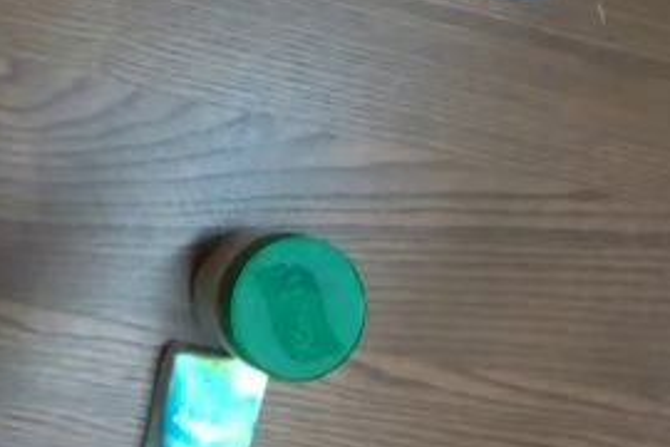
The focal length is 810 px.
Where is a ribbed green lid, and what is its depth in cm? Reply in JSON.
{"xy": [291, 301], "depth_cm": 36.7}
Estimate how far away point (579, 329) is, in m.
0.50
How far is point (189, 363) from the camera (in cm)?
41.1
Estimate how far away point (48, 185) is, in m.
0.43
